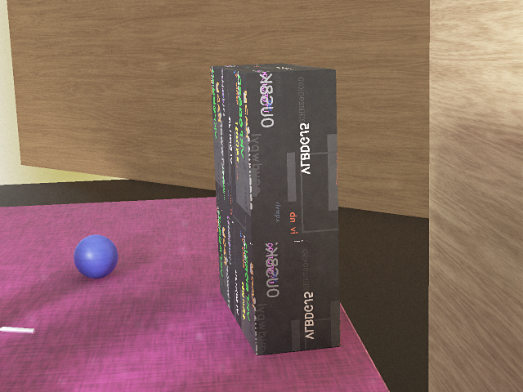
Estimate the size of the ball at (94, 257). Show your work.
Actual size ≈ 3.9 cm
Edge pixels: (80, 272), (111, 240)
Apparent size = sqrt((111 - 80)^2 + (272 - 240)^2) = 45 px
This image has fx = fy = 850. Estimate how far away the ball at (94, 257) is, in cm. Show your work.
Depth = focal length * actual size / apparent size = 850 * 3.9 / 45 = 73.7 cm
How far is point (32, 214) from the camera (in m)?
1.078
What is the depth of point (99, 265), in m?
0.759
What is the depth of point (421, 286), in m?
2.761
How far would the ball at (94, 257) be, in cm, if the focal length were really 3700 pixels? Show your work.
Depth = focal length * actual size / apparent size = 3700 * 3.9 / 45 = 320.7 cm
